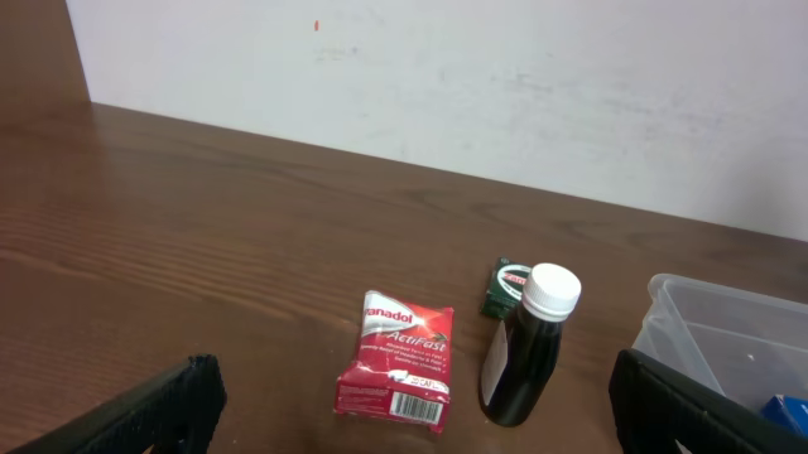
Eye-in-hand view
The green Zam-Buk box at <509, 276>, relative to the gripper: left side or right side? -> right
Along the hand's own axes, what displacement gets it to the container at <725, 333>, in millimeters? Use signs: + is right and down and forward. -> 224, 120, 154
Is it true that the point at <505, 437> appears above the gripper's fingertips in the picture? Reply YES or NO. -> NO.
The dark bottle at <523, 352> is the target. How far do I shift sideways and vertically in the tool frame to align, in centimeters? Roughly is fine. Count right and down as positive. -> 7, 10
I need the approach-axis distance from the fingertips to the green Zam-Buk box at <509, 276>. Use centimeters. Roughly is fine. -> 24
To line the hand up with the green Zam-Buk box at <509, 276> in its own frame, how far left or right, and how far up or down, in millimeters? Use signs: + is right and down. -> 92, 131
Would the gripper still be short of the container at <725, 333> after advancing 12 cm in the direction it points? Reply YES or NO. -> YES.
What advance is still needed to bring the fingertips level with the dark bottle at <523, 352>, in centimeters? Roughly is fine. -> 11
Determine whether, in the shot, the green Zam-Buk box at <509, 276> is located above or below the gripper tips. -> Above.
